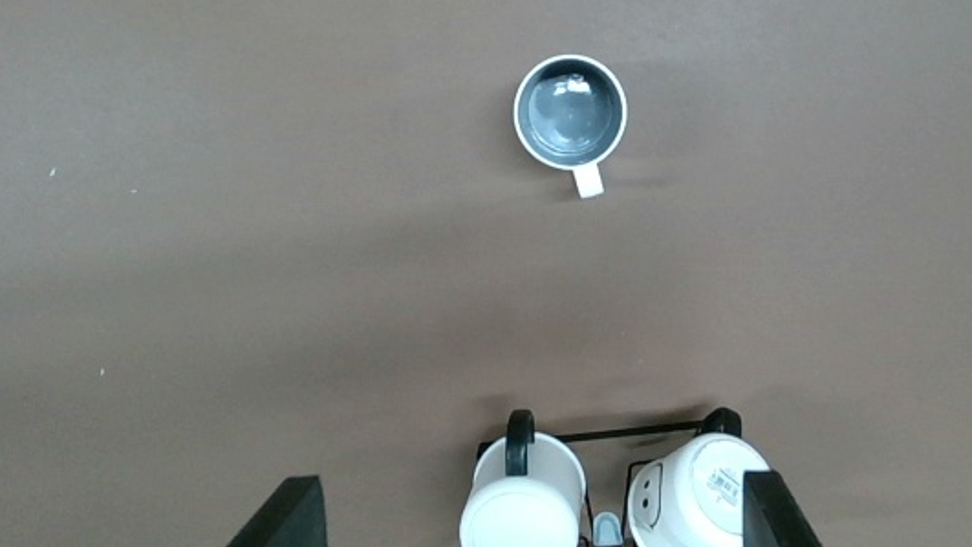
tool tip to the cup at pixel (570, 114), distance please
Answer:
around 439 mm
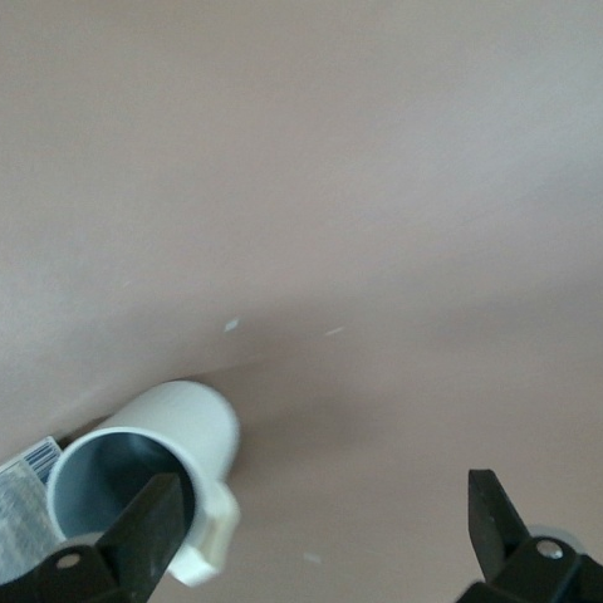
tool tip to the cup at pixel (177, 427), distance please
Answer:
around 134 mm
